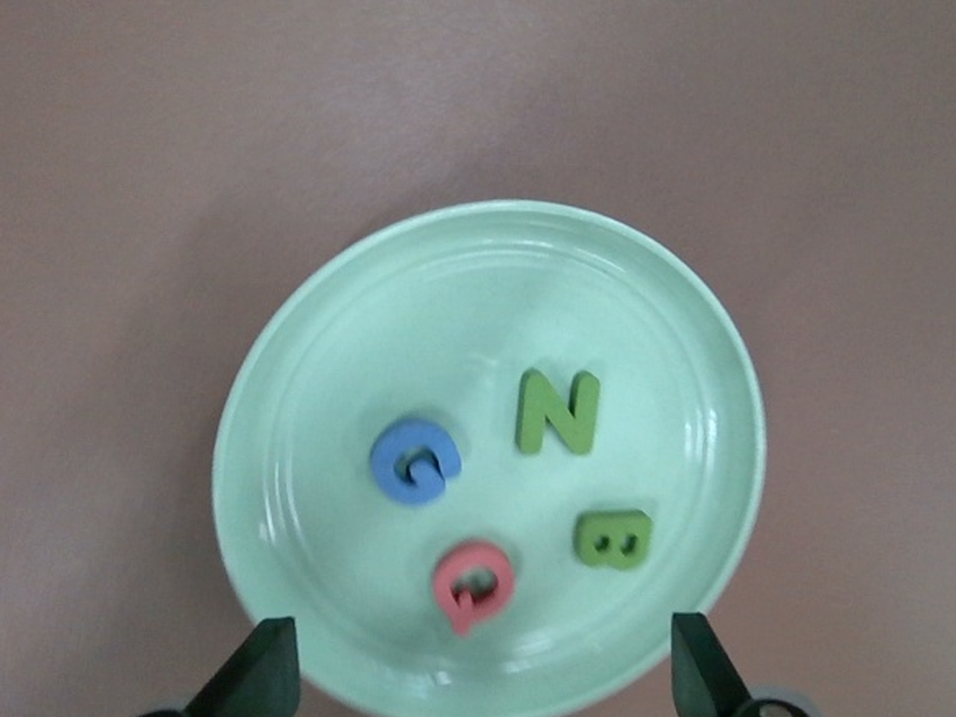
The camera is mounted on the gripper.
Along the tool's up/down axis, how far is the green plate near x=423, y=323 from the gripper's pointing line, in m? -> 0.078 m up
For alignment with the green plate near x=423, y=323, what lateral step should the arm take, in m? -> 0.026 m left
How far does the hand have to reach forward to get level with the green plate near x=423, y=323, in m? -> 0.072 m
